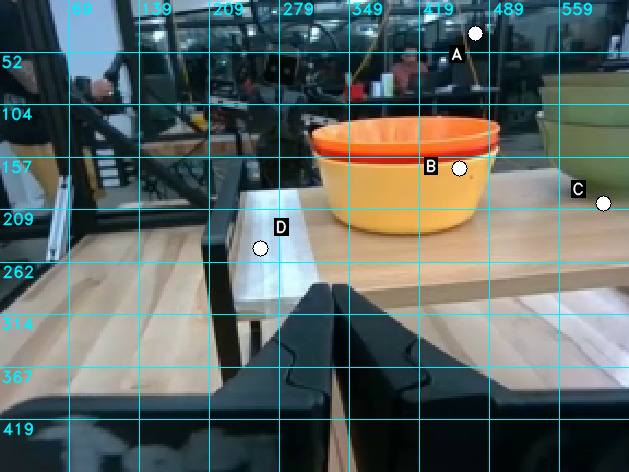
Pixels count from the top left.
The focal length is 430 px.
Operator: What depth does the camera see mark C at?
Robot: The camera is 30.1 cm from mark C.
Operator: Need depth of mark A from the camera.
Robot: 393.5 cm, roughly.
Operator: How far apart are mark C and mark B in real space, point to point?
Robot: They're about 13.2 cm apart.
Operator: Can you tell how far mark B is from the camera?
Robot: I'd say 24.4 cm.
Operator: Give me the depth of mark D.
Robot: About 25.7 cm.
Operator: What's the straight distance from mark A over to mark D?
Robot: Close to 438.3 cm.
